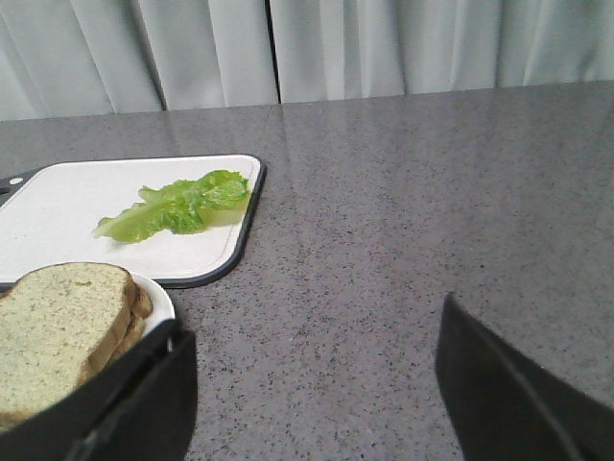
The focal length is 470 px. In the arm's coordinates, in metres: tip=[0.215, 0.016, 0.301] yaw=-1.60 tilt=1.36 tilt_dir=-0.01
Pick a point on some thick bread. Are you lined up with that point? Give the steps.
Thick bread: pixel (64, 312)
Going straight down, the gripper lands: below the picture
Error right in the picture: about -0.190 m
Error up in the picture: about 0.165 m
Picture right, in the arm's axes = (cos(yaw), sin(yaw)) = (cos(-1.60), sin(-1.60)) = (-0.029, -1.000)
Picture up, in the arm's axes = (-sin(yaw), cos(yaw)) = (1.000, -0.029)
Move = error right * picture right + error up * picture up = -0.190 * (-0.029, -1.000) + 0.165 * (1.000, -0.029) = (0.171, 0.185) m
Goal = tip + move = (0.215, 0.016) + (0.171, 0.185) = (0.386, 0.201) m
Length of the move = sqrt(0.171^2 + 0.185^2) = 0.252 m
Lined up (within 0.02 m)? 0.252 >= 0.02, so no
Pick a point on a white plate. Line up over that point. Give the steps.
White plate: pixel (163, 311)
Going straight down, the gripper lands: below the picture
Error right in the picture: about -0.140 m
Error up in the picture: about 0.199 m
Picture right, in the arm's axes = (cos(yaw), sin(yaw)) = (cos(-1.60), sin(-1.60)) = (-0.029, -1.000)
Picture up, in the arm's axes = (-sin(yaw), cos(yaw)) = (1.000, -0.029)
Move = error right * picture right + error up * picture up = -0.140 * (-0.029, -1.000) + 0.199 * (1.000, -0.029) = (0.203, 0.134) m
Goal = tip + move = (0.215, 0.016) + (0.203, 0.134) = (0.418, 0.150) m
Length of the move = sqrt(0.203^2 + 0.134^2) = 0.243 m
Lined up before the move (within 0.02 m)? 0.243 >= 0.02, so no
